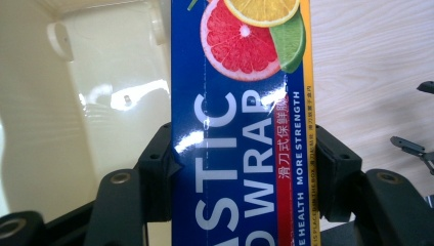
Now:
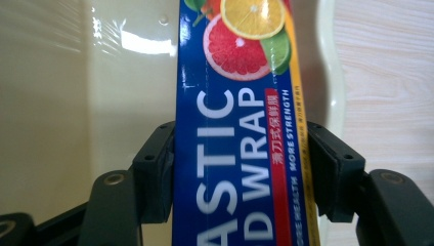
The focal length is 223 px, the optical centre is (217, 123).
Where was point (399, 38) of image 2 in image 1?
hidden
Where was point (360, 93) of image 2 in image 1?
hidden
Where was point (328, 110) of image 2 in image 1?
hidden
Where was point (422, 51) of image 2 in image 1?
[321, 59]
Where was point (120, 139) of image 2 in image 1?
hidden
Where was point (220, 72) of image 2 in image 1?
moved
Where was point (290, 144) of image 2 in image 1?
moved
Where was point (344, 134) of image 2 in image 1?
hidden
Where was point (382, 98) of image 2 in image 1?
hidden
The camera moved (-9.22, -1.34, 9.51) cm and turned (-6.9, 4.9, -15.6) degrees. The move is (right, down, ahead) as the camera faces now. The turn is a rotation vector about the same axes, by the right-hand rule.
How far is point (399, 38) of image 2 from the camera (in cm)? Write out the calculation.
Match in image 1: hidden, so can't triangulate
Depth by eye ≈ 27.9 cm
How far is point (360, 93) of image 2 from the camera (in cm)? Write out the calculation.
Match in image 1: hidden, so can't triangulate
Depth by eye ≈ 28.3 cm
